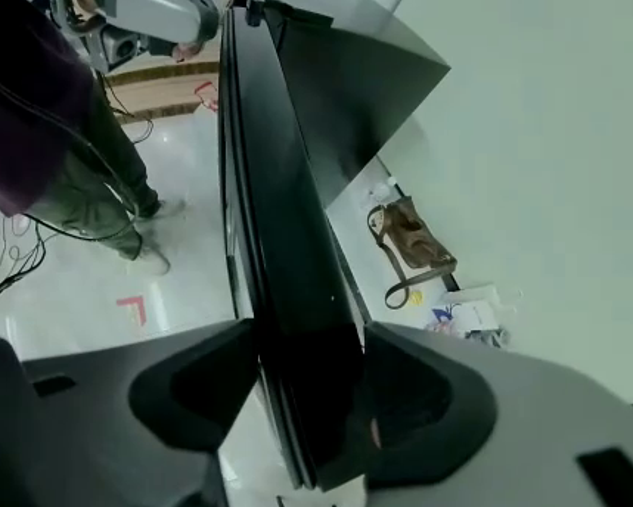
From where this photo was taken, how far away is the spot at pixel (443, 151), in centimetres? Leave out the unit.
67.7

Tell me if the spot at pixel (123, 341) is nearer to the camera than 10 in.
No

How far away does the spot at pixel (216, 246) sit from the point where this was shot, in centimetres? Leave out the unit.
102.8

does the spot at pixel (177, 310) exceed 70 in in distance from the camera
No

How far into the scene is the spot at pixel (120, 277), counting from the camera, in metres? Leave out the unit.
0.851

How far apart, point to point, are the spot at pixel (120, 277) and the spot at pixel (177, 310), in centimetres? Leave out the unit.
32.3

